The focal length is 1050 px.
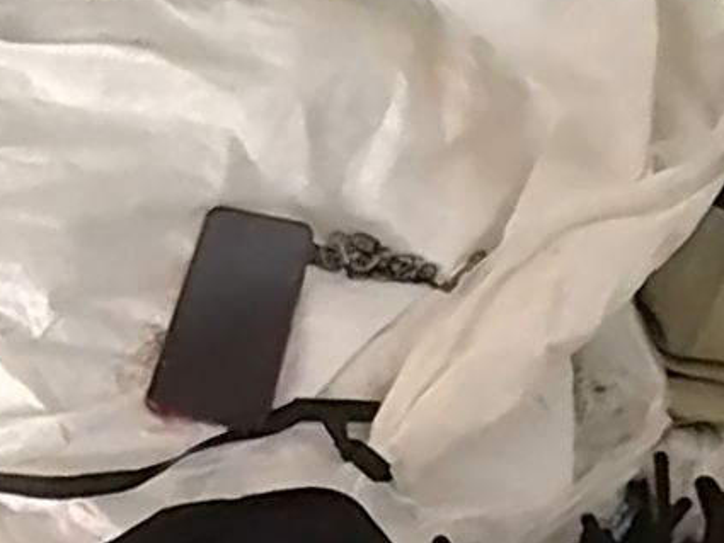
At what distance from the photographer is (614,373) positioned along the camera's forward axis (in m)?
0.748

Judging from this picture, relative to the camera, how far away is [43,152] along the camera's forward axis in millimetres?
721

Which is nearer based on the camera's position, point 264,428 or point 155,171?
point 264,428

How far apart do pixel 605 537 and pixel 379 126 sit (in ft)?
1.064

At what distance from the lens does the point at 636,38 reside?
0.673 m

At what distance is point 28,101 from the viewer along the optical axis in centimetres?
74.8

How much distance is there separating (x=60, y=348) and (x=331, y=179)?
0.226 m

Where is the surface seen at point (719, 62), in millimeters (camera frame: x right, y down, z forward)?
(245, -143, 711)

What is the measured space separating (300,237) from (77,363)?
0.172 m

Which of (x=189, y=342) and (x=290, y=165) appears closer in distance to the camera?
(x=189, y=342)

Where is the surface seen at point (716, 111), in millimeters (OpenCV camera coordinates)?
(240, -109, 706)

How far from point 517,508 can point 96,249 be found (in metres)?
0.324

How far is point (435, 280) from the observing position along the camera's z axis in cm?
74.9

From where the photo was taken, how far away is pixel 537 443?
2.311 ft

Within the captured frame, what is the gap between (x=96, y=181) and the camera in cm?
72.3

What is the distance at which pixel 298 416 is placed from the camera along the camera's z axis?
0.658 meters

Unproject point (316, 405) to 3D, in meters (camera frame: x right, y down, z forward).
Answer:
(-0.029, 0.084, 0.662)

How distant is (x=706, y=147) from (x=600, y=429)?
0.697ft

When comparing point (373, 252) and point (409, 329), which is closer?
point (409, 329)

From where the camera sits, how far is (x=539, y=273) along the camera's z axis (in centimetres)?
64.9

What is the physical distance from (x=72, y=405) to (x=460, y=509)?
253 mm
